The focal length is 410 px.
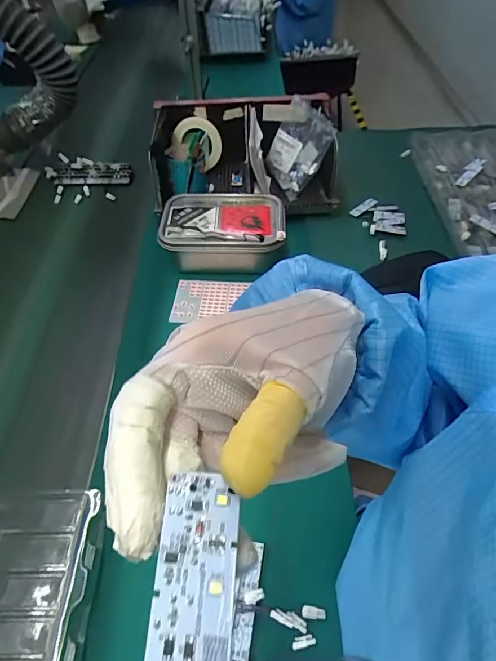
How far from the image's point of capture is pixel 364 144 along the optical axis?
1.043 metres

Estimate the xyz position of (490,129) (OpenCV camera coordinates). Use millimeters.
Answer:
(621, -514, 1054)

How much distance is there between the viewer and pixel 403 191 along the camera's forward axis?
993 millimetres

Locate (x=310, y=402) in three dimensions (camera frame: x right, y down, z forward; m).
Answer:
(0.023, 0.026, 0.147)

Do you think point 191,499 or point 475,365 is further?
point 475,365

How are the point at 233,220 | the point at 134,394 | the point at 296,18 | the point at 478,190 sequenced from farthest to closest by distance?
1. the point at 296,18
2. the point at 478,190
3. the point at 233,220
4. the point at 134,394

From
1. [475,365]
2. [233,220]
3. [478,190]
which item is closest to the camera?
[475,365]

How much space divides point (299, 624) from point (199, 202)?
0.728 metres

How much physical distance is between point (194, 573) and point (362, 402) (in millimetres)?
124

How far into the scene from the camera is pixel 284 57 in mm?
1945

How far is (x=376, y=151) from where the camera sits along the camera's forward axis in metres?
1.044

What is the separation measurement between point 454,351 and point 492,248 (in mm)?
651

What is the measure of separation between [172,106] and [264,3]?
0.943 meters

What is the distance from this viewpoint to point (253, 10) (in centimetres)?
146.8

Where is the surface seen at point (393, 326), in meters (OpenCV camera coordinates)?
(0.071, -0.002, 0.202)

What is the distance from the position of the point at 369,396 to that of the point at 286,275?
9.0 cm

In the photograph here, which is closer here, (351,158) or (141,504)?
(141,504)

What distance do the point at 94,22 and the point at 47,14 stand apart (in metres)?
0.217

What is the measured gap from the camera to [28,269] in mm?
939

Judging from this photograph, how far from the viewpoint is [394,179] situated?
3.350 ft

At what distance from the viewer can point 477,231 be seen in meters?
0.826

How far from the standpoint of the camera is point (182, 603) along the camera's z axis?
119mm

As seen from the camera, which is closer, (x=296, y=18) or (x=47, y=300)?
(x=47, y=300)
